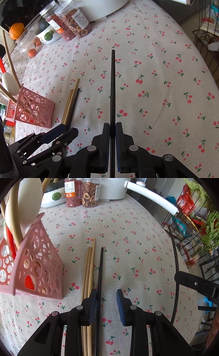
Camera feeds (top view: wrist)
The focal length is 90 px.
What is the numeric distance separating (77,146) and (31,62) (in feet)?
1.436

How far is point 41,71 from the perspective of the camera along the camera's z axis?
34.0 cm

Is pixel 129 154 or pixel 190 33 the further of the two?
pixel 190 33

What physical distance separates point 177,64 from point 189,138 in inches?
4.97

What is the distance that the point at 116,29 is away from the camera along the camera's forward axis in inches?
10.56

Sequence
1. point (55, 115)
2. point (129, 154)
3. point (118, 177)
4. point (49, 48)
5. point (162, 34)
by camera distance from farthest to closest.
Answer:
point (49, 48)
point (55, 115)
point (162, 34)
point (118, 177)
point (129, 154)

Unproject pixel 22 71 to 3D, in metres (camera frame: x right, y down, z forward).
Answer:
(-0.565, -0.121, 0.568)

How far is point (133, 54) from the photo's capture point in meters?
0.218

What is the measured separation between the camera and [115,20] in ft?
0.947

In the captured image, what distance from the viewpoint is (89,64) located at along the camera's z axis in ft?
0.838

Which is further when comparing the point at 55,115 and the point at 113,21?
the point at 113,21

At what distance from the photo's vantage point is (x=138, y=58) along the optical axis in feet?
0.686

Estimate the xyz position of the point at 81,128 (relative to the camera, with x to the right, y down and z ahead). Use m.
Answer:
(-0.054, 0.073, 0.199)

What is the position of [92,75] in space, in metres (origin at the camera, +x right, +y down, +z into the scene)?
(-0.036, -0.029, 0.238)

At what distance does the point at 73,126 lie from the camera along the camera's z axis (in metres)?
0.207

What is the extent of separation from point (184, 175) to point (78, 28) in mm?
359

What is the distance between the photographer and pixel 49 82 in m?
0.297

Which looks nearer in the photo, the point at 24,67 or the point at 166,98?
the point at 166,98

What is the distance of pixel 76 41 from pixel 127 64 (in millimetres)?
197

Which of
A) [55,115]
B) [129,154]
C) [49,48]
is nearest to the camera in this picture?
[129,154]

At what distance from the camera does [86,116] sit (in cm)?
20.4

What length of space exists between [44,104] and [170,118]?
0.826 ft

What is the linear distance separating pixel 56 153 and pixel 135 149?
114mm
